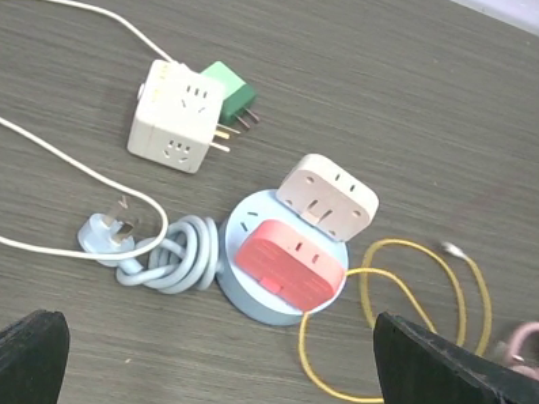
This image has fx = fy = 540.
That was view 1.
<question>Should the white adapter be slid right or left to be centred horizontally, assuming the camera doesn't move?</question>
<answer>right</answer>
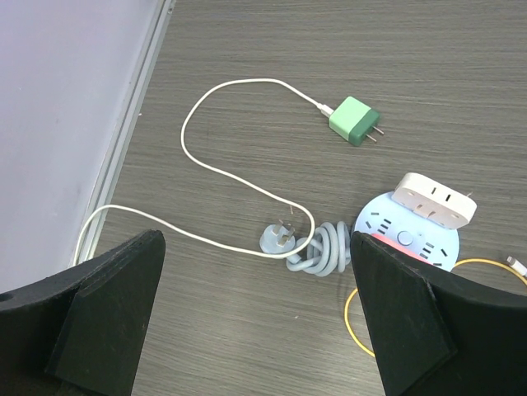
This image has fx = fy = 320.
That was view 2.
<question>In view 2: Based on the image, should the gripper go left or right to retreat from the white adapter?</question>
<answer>left</answer>
